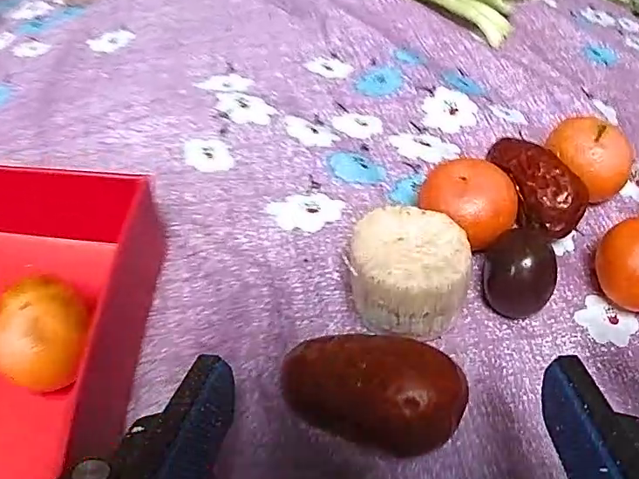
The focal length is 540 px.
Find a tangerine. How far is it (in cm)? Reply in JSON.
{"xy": [475, 194], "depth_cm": 17.1}
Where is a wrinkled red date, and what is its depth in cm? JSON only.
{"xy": [553, 194], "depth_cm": 17.7}
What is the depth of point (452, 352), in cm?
15.8
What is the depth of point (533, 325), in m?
0.167
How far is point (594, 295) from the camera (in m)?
0.177
